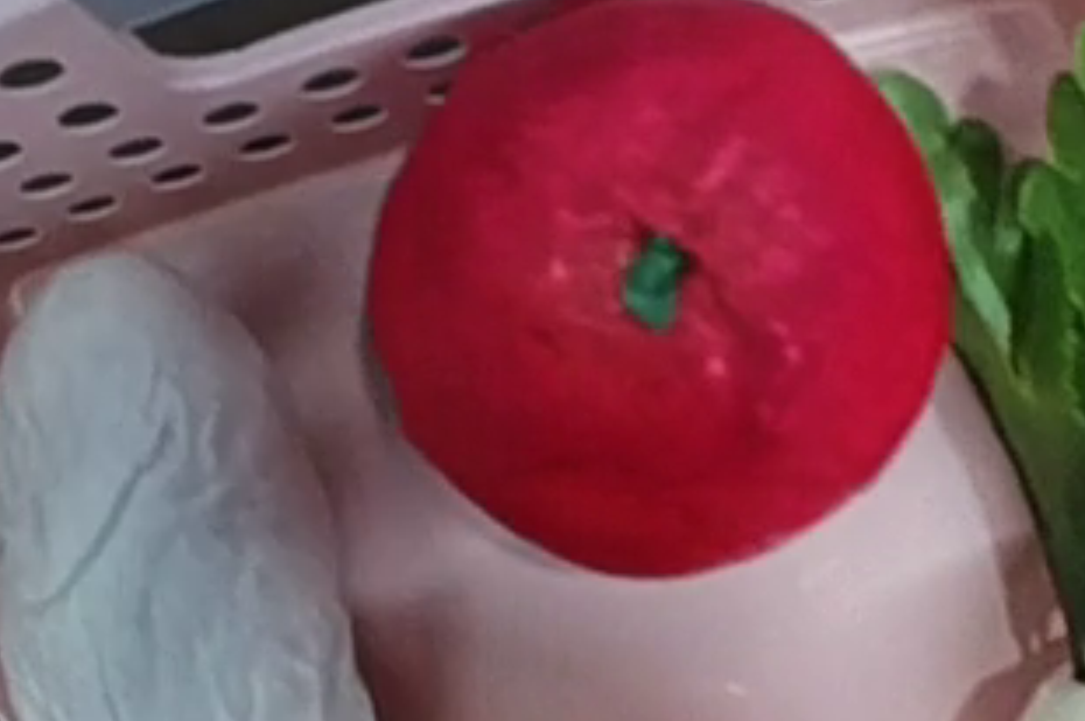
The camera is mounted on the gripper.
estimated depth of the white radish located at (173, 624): 14 centimetres
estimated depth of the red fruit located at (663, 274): 12 centimetres
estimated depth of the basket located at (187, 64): 14 centimetres
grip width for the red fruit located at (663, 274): 6 centimetres
